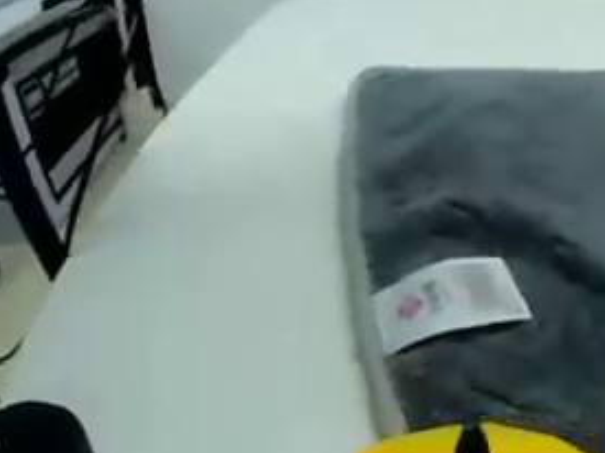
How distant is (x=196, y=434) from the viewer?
5.47 inches

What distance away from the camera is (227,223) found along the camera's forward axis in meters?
0.236

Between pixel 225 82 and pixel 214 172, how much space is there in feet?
0.656

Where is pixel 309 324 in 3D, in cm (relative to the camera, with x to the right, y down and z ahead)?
(0.1, 3.5, 16.9)

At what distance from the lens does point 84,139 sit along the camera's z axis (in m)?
2.187

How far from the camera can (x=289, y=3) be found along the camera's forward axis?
0.900 meters

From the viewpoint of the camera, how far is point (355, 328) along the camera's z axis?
163 mm

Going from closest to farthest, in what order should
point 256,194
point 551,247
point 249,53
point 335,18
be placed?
1. point 551,247
2. point 256,194
3. point 249,53
4. point 335,18

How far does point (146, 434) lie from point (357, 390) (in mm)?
75

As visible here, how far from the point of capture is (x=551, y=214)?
183mm

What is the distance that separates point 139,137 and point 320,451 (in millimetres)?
2749

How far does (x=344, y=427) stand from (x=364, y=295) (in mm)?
55

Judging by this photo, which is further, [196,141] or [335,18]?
[335,18]

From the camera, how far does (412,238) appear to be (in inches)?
7.44

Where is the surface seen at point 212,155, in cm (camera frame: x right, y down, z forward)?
(-6.2, -4.6, 30.9)

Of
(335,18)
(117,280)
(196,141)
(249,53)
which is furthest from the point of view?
(335,18)

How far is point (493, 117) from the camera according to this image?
271 mm

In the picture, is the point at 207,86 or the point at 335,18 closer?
the point at 207,86

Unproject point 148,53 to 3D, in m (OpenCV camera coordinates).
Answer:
(-0.945, -0.943, 2.469)

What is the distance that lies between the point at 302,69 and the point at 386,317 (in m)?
0.342

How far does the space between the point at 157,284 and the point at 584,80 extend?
1.126 feet

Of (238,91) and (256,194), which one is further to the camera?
(238,91)

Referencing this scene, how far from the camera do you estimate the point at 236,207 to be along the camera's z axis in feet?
0.808
